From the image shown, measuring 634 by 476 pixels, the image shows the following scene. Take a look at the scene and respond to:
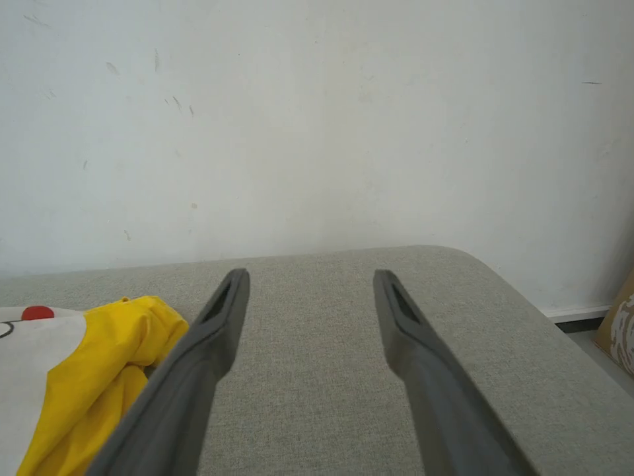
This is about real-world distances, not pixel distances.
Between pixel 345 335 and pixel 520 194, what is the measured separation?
478mm

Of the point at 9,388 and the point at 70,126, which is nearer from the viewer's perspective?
the point at 9,388

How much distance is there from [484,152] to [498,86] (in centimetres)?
10.3

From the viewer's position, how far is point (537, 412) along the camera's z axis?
25.6 centimetres

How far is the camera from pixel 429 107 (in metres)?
0.506

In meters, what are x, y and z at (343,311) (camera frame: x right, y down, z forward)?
(0.027, 0.079, 0.355)

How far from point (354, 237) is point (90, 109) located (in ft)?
1.512

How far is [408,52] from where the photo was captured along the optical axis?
46.6 centimetres

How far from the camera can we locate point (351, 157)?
533 mm

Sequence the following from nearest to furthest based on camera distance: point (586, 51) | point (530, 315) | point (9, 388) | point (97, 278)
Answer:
point (9, 388), point (530, 315), point (97, 278), point (586, 51)

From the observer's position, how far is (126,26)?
0.416m

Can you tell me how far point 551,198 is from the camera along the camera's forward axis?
61.3 centimetres

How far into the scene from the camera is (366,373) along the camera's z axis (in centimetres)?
28.1

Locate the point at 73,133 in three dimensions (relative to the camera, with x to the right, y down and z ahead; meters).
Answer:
(-0.363, -0.155, 0.471)

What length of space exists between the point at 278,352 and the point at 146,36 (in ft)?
1.443

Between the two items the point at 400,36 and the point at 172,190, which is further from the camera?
the point at 172,190

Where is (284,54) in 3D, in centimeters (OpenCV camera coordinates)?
(-4.6, -25.6, 45.1)

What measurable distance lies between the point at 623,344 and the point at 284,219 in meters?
0.778

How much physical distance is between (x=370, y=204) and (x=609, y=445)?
42.4cm

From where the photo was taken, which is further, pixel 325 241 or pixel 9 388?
pixel 325 241

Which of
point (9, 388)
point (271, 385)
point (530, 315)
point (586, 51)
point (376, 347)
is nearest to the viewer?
point (9, 388)

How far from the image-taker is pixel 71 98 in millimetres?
448

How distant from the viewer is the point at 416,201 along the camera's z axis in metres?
0.584
